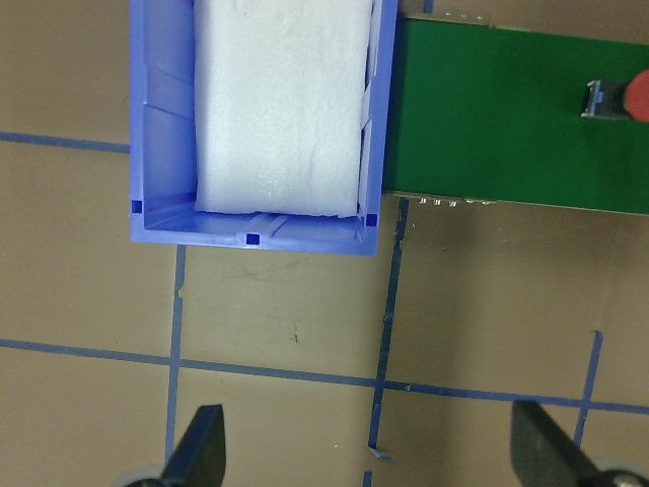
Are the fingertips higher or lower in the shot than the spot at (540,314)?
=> The fingertips are lower in the shot.
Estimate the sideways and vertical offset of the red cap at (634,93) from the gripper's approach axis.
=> It's 23.7 centimeters right and 15.5 centimeters up in the gripper's frame.
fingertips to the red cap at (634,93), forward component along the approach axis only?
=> Estimated 24.4 centimeters.
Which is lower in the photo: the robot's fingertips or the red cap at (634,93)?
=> The robot's fingertips are lower in the photo.
